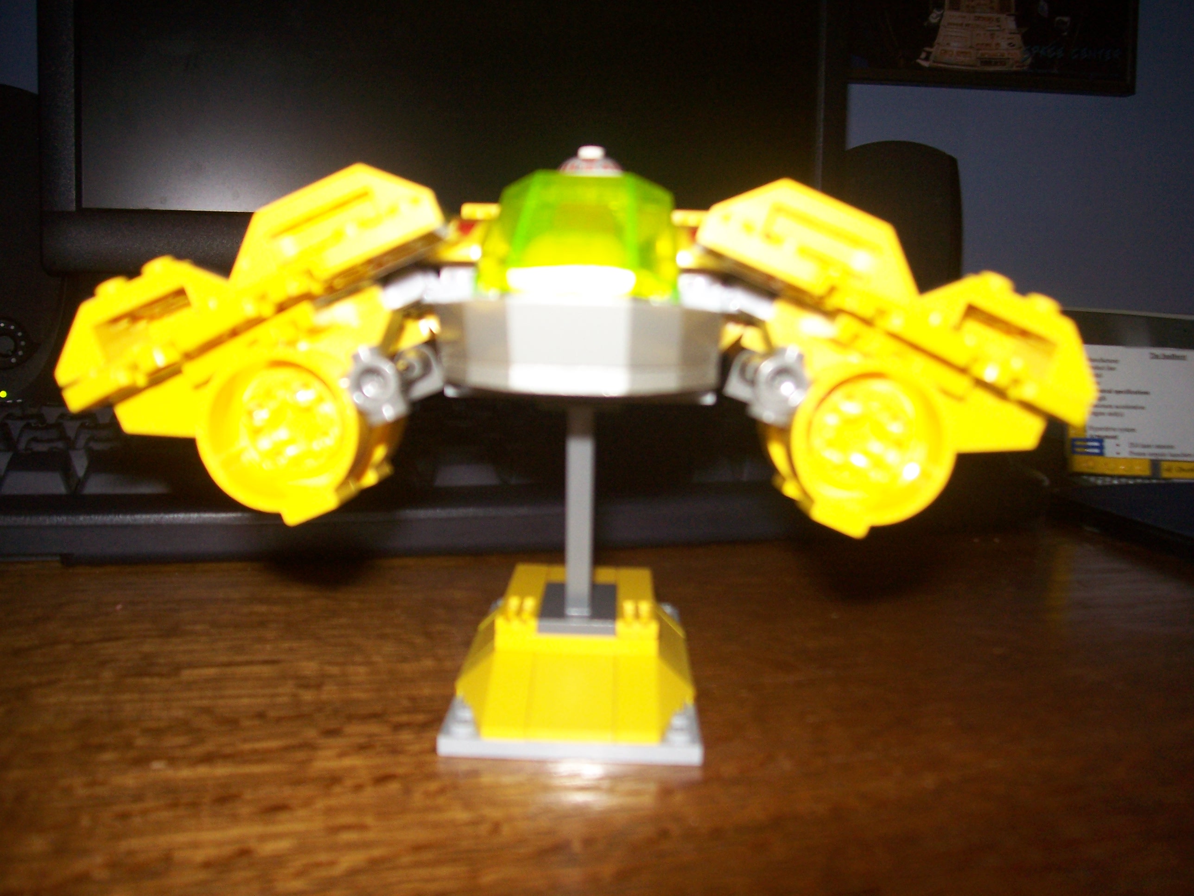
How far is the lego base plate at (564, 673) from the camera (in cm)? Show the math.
Opposite edges: (437, 738), (702, 740)
Actual size ~ 5.8 cm
Size in pixels = sqrt((702 - 437)**2 + (740 - 738)**2) = 265 px
Focal length ~ 1170 px
Distance = focal length * actual size / size in pixels = 1170 * 5.8 / 265 = 25.6 cm
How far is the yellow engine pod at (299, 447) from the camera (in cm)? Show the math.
Opposite edges: (226, 369), (355, 495)
Actual size ~ 3.2 cm
Size in pixels = sqrt((355 - 226)**2 + (495 - 369)**2) = 180 px
Distance = focal length * actual size / size in pixels = 1170 * 3.2 / 180 = 20.8 cm
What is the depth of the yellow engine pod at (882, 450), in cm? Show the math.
Opposite edges: (857, 364), (857, 537)
Actual size ~ 3.0 cm
Size in pixels = 537 - 364 = 173 px
Distance = focal length * actual size / size in pixels = 1170 * 3.0 / 173 = 20.3 cm
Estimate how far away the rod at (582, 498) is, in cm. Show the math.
Opposite edges: (580, 404), (579, 616)
Actual size ~ 4.3 cm
Size in pixels = sqrt((580 - 579)**2 + (616 - 404)**2) = 212 px
Distance = focal length * actual size / size in pixels = 1170 * 4.3 / 212 = 23.7 cm
